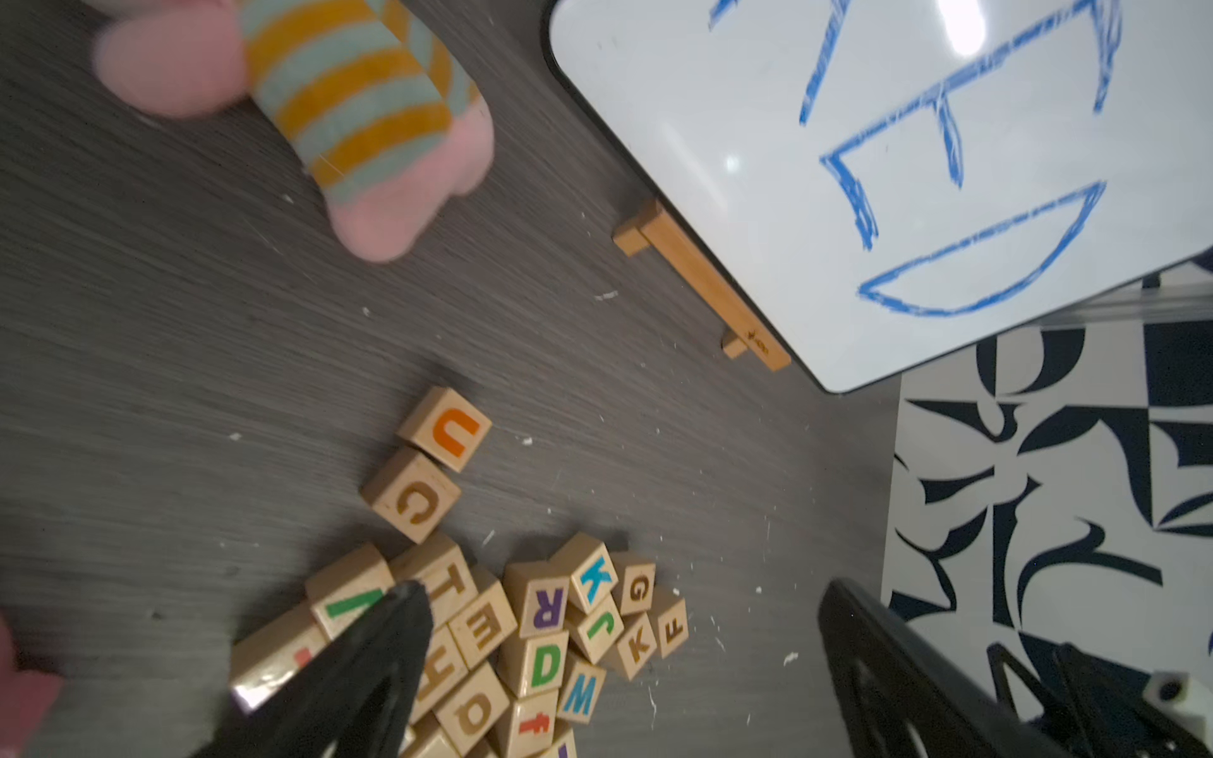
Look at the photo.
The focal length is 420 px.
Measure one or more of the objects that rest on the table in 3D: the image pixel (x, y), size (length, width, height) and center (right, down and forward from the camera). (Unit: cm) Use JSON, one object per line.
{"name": "wooden letter block", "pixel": [410, 492], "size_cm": [3.2, 2.9, 2.9], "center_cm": [-10.0, 5.3, 21.7]}
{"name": "wooden letter block", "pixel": [445, 426], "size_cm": [3.2, 3.0, 2.9], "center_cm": [-8.8, 2.4, 22.9]}

